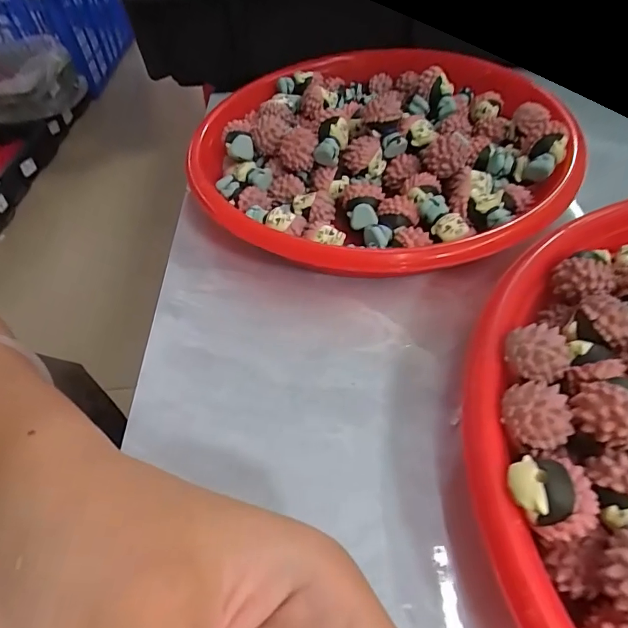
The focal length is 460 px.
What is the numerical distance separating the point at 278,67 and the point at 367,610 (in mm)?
290

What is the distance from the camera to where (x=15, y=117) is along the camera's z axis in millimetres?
2003

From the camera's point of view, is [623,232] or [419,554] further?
[623,232]

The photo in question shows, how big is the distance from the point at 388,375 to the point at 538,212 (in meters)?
0.093

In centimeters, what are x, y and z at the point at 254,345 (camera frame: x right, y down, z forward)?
(-2.5, 1.3, 19.1)

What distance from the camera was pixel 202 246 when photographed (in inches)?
9.12

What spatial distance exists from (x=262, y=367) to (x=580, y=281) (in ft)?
0.396

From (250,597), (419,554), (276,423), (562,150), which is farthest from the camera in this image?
(562,150)

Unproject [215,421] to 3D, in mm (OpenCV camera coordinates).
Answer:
(-37, 40, 171)

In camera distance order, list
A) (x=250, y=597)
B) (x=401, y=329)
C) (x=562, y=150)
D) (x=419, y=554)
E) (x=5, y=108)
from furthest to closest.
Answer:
(x=5, y=108)
(x=562, y=150)
(x=401, y=329)
(x=419, y=554)
(x=250, y=597)

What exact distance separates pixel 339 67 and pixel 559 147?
168 millimetres

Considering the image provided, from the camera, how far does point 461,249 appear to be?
0.592 ft

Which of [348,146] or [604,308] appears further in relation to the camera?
[348,146]

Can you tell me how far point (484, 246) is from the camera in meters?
0.181

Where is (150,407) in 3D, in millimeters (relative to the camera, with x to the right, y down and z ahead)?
(-62, 35, 172)

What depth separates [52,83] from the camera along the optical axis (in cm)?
199.7

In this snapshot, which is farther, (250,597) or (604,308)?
(604,308)

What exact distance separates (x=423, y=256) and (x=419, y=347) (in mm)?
37

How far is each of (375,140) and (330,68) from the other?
109mm

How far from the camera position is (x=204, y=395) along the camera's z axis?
176 millimetres

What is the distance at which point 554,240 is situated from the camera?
17.8 centimetres

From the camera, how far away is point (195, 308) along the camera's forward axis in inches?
8.15

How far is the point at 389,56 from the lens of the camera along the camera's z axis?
0.981ft
